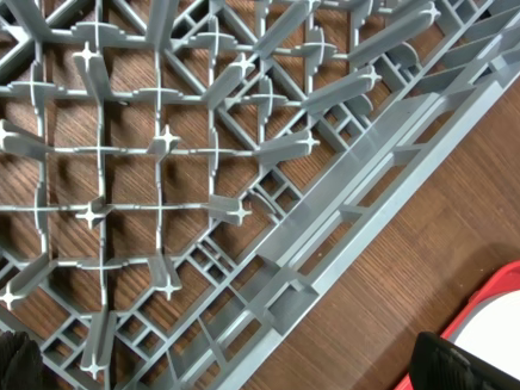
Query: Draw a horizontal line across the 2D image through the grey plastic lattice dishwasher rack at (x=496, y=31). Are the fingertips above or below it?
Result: Below.
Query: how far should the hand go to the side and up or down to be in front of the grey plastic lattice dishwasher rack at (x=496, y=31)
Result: 19.8 centimetres to the right; 7.0 centimetres up.
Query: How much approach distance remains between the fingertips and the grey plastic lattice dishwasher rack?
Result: 23.9 centimetres.
